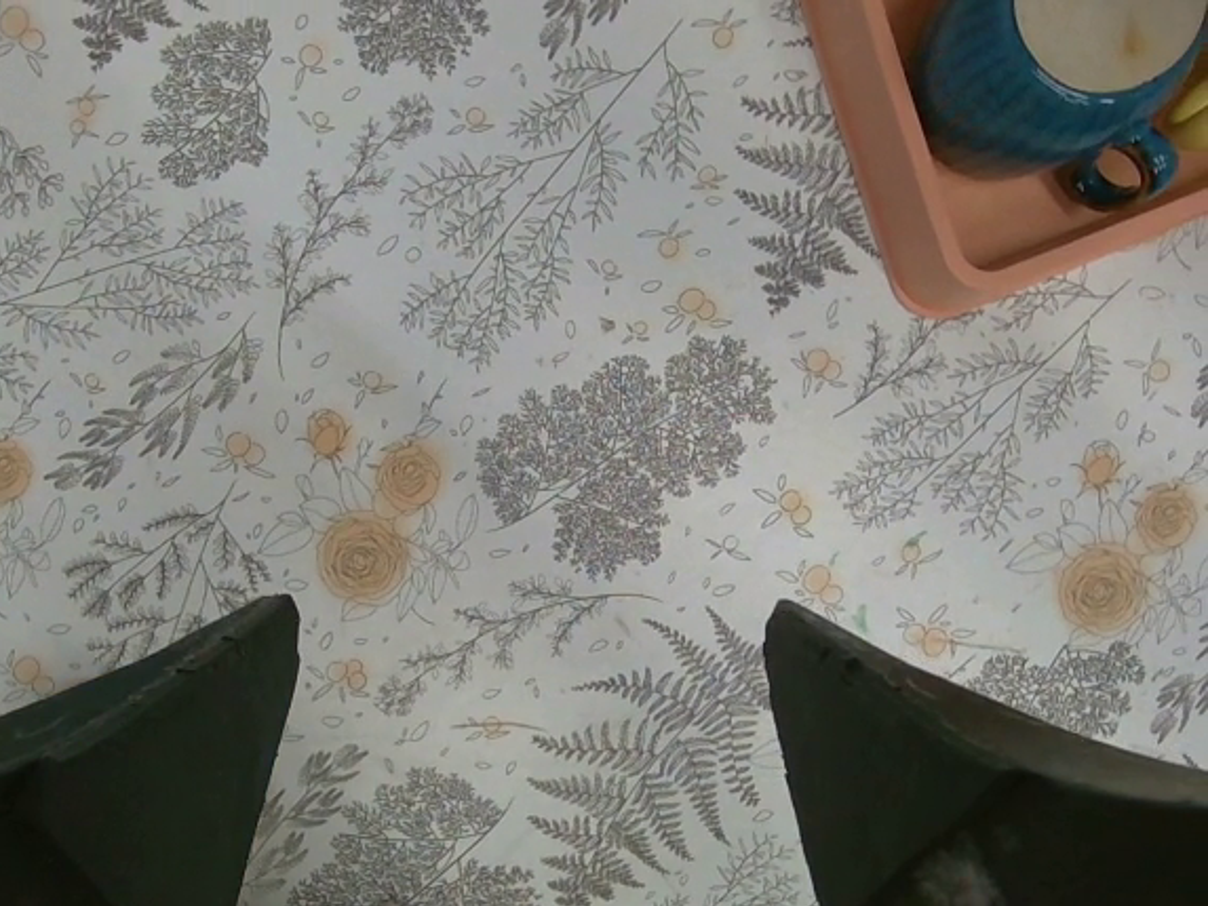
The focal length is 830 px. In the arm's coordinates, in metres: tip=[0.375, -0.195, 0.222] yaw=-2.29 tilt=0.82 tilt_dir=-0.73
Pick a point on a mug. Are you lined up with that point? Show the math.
Mug: pixel (1027, 85)
Where the gripper would land if lowered vertically: (524, 535)
Error right in the picture ≈ 0.163 m
Error up in the picture ≈ 0.156 m
Picture right, in the arm's axes = (cos(yaw), sin(yaw)) = (cos(-2.29), sin(-2.29)) = (-0.659, -0.752)
Picture up, in the arm's axes = (-sin(yaw), cos(yaw)) = (0.752, -0.659)
Move = error right × picture right + error up × picture up = 0.163 × (-0.659, -0.752) + 0.156 × (0.752, -0.659) = (0.010, -0.225) m
New position = tip + move = (0.375, -0.195) + (0.010, -0.225) = (0.385, -0.420) m
Length of the move = √(0.010² + (-0.225)²) = 0.225 m
Lined up (within 0.02 m)? 0.225 ≥ 0.02, so no
